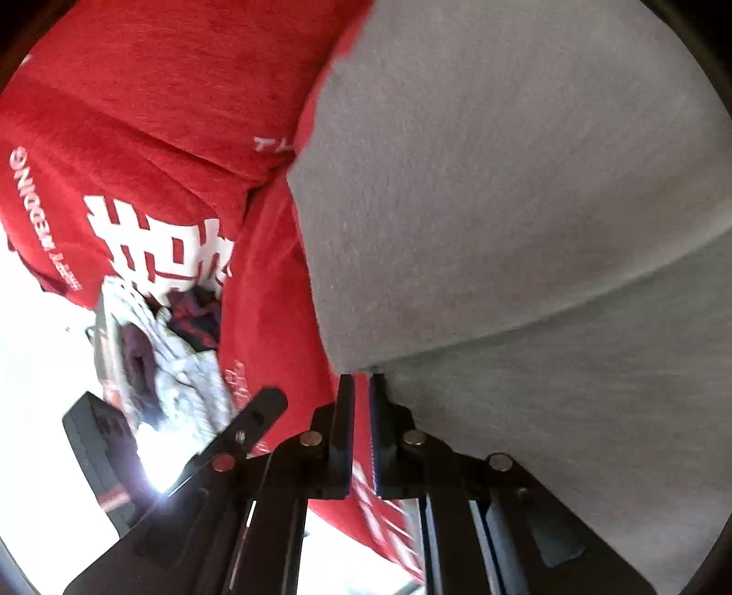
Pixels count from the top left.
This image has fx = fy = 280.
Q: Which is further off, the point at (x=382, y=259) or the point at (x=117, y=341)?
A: the point at (x=117, y=341)
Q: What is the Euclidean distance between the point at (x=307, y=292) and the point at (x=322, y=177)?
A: 145 mm
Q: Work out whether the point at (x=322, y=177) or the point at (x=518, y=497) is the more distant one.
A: the point at (x=322, y=177)
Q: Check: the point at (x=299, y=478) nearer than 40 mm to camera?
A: no
